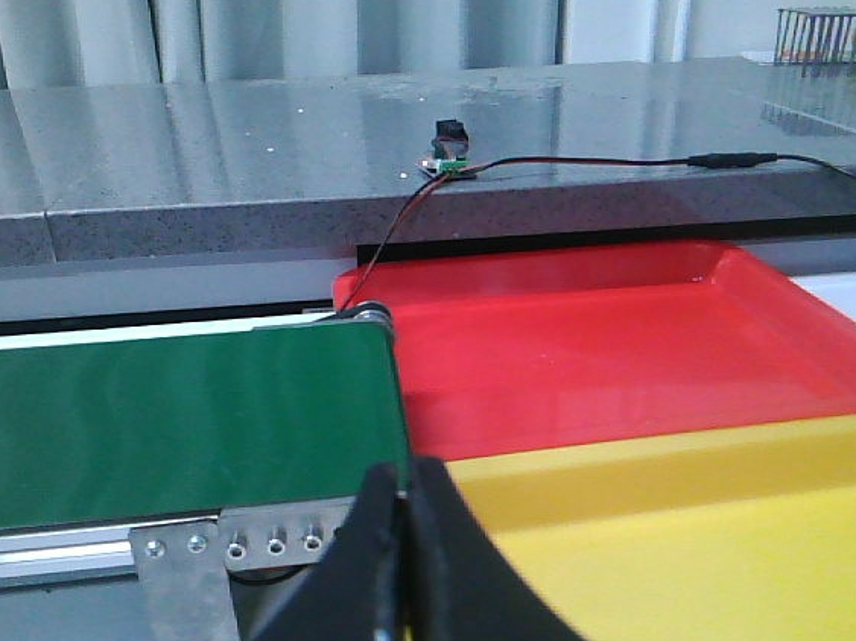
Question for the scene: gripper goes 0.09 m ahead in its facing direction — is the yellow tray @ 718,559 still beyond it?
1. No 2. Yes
2
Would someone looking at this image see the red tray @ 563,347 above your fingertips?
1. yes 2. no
1
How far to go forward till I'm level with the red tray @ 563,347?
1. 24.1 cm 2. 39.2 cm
2
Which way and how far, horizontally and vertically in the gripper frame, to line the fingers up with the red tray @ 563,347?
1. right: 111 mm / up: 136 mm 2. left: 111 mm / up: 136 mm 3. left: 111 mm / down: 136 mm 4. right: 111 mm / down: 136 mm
4
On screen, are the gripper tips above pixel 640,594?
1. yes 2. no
1
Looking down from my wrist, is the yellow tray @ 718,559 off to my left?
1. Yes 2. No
2
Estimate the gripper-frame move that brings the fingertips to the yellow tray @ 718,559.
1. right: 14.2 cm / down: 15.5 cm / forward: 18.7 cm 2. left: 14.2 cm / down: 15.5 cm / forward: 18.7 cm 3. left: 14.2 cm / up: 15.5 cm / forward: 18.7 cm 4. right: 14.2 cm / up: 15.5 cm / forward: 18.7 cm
1
